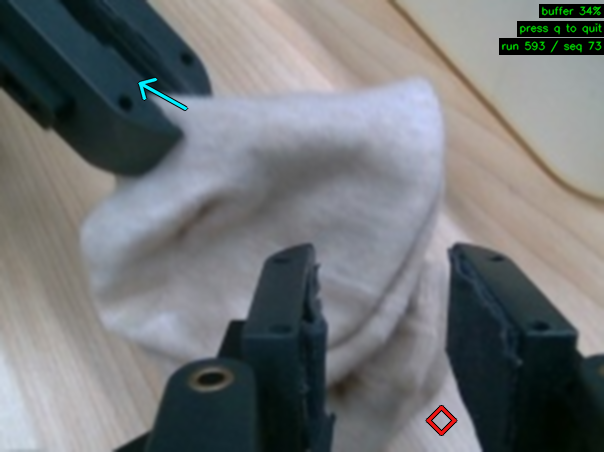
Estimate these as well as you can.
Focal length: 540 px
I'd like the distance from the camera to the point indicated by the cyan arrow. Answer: 12 cm.
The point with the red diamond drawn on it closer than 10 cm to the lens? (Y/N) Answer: N.
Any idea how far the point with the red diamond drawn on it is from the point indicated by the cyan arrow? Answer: 11 cm.
